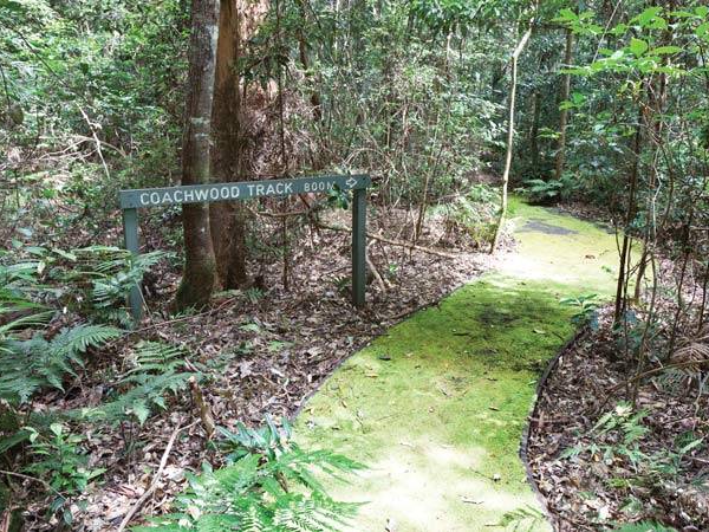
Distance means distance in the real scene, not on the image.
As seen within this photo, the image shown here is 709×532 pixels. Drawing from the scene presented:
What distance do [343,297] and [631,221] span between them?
316 cm

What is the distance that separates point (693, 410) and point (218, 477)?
3.65 metres

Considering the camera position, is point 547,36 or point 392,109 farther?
point 547,36

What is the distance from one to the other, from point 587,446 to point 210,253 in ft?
12.7

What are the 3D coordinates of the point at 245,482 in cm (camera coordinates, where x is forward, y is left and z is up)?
(205, 41, -81)

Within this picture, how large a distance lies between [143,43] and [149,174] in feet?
7.01

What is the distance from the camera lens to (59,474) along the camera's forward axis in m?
2.90

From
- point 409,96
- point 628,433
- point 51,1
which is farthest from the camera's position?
point 51,1

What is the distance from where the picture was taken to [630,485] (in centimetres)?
312

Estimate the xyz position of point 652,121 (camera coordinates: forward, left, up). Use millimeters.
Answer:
(3819, -2191, 1063)

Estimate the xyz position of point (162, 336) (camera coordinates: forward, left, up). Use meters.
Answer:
(4.40, 1.52, -0.56)

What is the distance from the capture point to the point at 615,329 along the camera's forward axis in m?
5.05

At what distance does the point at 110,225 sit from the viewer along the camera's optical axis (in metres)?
7.68

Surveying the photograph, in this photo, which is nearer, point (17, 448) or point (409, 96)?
point (17, 448)

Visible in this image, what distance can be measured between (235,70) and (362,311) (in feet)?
9.59

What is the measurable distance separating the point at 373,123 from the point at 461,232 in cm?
244

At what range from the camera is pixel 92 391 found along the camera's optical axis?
401 centimetres

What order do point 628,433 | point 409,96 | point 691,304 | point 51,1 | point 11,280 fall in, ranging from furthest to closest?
point 51,1
point 409,96
point 691,304
point 628,433
point 11,280

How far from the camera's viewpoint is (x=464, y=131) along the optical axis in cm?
891

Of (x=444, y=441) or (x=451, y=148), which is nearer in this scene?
(x=444, y=441)

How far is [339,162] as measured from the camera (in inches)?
285

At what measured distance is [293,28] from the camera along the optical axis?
18.6 ft

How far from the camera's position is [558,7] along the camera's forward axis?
5268mm
